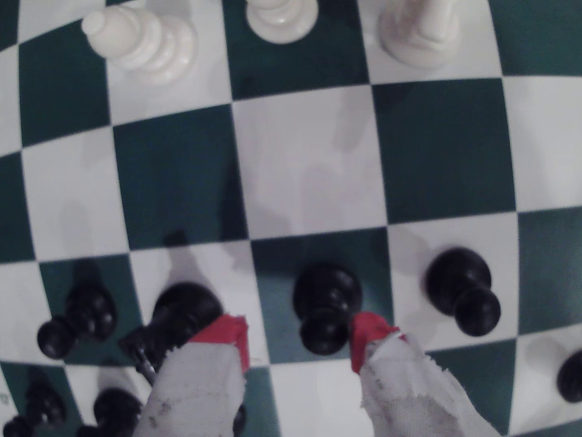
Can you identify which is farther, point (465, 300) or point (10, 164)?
point (10, 164)

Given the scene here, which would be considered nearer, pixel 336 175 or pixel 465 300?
pixel 465 300

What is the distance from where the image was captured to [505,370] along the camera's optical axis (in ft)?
0.42

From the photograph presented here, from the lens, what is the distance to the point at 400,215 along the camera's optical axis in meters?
0.12

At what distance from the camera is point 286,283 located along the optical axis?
13.2 cm

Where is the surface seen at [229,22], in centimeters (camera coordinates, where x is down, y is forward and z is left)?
(-5.2, 12.2, 1.7)

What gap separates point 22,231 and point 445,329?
13.2cm

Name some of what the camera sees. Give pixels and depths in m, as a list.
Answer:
- black knight (176,319): 0.118 m

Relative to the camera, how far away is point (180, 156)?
0.425 feet

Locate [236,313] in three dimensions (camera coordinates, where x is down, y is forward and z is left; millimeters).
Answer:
(26, 134, 15)

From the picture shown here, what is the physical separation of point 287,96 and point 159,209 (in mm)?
46

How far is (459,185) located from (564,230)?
35mm

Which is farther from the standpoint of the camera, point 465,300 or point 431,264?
point 431,264

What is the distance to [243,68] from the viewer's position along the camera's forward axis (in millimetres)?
124

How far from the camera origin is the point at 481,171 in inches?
4.77

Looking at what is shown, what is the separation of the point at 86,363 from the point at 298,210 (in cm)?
8.6

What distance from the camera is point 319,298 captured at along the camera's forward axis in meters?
0.12

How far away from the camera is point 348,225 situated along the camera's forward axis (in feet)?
0.42
